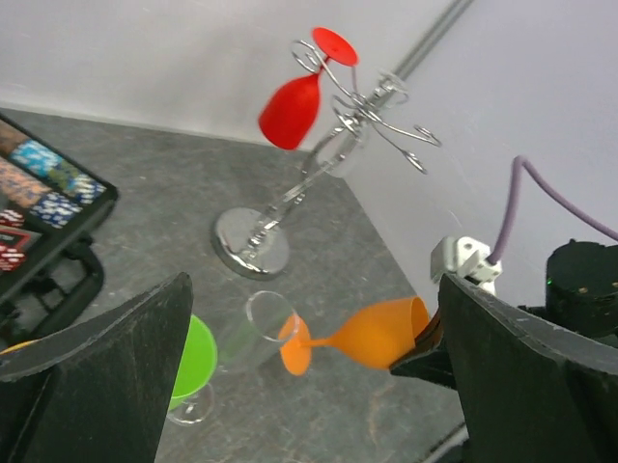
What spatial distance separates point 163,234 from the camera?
0.645 meters

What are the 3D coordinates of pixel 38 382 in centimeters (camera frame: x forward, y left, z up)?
(6.8, 4.4, -2.4)

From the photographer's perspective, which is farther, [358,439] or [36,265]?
[358,439]

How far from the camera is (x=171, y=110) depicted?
807 millimetres

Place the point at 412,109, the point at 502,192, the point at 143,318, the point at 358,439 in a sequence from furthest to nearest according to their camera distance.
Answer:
the point at 412,109
the point at 502,192
the point at 358,439
the point at 143,318

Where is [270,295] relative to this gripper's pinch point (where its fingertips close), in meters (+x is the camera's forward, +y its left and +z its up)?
(0.255, 0.040, -0.043)

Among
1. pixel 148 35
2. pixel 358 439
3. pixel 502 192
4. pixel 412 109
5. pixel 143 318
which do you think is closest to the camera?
pixel 143 318

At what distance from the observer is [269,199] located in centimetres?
85.4

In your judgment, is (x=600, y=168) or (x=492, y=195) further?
(x=492, y=195)

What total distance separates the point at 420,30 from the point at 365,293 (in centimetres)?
60.9

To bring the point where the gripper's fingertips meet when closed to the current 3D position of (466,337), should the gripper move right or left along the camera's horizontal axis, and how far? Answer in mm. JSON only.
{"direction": "right", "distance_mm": 42}

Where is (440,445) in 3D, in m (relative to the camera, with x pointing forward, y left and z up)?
(0.704, -0.227, -0.368)

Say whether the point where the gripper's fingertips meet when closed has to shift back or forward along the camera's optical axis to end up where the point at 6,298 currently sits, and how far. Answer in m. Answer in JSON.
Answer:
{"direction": "forward", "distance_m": 0.269}

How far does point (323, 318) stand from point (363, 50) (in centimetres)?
58.7

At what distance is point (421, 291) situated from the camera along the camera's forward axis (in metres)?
0.959

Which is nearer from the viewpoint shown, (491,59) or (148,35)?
(148,35)

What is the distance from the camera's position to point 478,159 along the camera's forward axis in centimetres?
88.2

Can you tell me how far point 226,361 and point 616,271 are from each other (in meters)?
0.348

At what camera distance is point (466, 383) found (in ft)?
0.391

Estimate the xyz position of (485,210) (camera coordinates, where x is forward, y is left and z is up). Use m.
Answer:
(0.875, -0.376, 0.044)

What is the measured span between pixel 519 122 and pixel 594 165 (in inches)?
6.43

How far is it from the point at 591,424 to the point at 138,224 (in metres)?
0.641

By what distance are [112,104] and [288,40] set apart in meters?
0.343

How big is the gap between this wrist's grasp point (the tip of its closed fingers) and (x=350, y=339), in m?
0.342

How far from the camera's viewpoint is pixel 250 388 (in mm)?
567

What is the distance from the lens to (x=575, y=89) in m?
0.751

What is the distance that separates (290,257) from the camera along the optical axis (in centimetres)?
77.7
